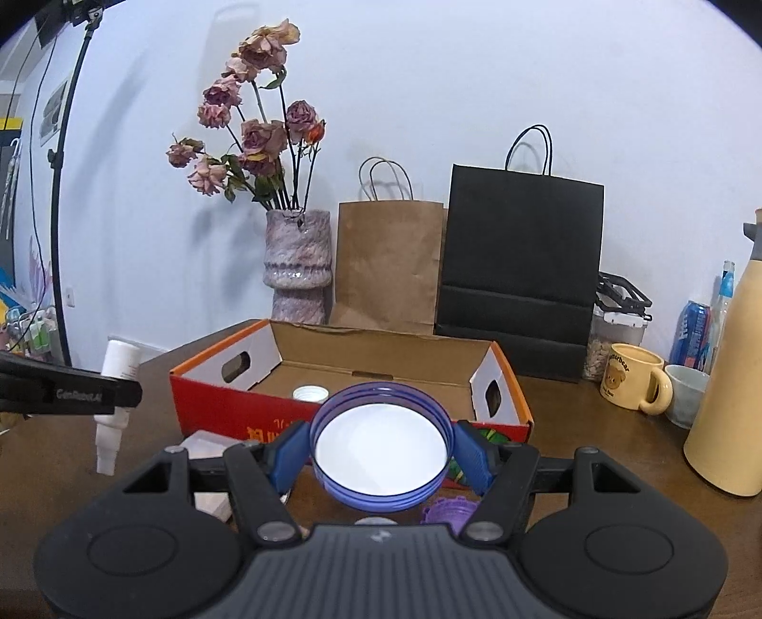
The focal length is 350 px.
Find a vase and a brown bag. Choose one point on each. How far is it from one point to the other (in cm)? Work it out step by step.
Vase: pixel (297, 241), depth ≈ 60.7 cm
Brown bag: pixel (387, 241), depth ≈ 62.1 cm
Offset in the image plane ≈ 16.1 cm
Depth offset = 62.1 − 60.7 = 1.4 cm
Straight-line distance = √(offset in the image plane² + depth offset²) = √(16.1² + 1.4²) = 16.2 cm
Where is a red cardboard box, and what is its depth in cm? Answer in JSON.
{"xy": [234, 390], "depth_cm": 28.5}
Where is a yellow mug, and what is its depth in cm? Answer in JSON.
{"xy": [636, 381], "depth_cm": 42.1}
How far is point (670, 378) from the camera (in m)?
0.379
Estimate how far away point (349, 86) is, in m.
0.604
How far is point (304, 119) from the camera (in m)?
0.463
